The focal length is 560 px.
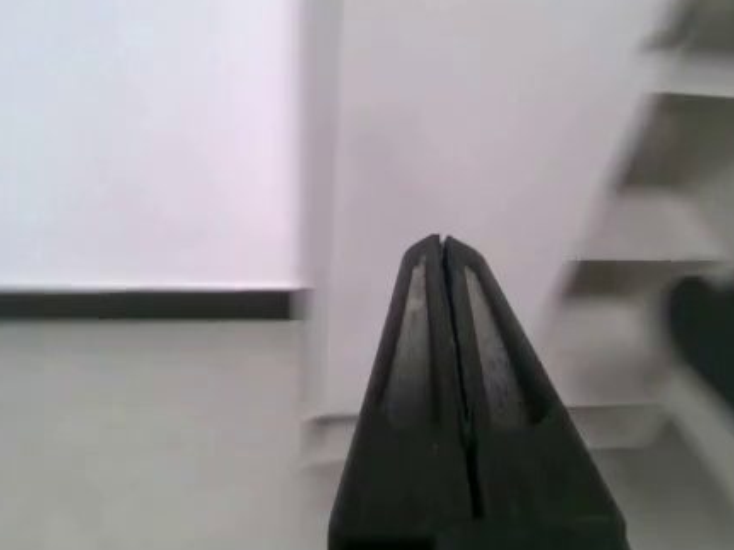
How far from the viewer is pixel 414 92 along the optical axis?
35.2 centimetres

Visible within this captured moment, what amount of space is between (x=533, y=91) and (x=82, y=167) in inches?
19.51

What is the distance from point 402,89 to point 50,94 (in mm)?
414

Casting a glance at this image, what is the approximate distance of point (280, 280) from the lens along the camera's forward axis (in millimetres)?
754

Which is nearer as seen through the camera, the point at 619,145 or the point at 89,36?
the point at 619,145

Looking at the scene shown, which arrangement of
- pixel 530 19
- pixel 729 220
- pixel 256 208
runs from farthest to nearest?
pixel 256 208 > pixel 729 220 > pixel 530 19

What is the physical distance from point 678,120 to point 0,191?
0.753 meters

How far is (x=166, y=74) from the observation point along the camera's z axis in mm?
574

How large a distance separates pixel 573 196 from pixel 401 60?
180 millimetres

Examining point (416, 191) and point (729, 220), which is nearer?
point (416, 191)

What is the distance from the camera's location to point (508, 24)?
33.6cm

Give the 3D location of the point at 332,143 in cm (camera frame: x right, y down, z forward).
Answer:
(-2.2, -8.6, 36.4)

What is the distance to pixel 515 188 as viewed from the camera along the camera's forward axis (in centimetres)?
41.1

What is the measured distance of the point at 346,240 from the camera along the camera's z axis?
0.415 metres

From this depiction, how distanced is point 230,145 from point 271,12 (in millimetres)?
149

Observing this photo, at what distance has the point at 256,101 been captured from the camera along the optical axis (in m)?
0.604

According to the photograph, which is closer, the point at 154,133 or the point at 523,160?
the point at 523,160

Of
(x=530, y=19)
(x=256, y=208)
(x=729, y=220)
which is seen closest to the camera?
(x=530, y=19)

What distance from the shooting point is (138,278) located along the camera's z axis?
0.716 metres

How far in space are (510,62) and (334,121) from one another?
119mm

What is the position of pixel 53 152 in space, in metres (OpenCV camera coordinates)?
(-0.336, -0.132, 0.607)

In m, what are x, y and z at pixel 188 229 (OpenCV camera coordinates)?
(-0.217, -0.056, 0.683)

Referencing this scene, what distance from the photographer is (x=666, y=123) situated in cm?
60.1
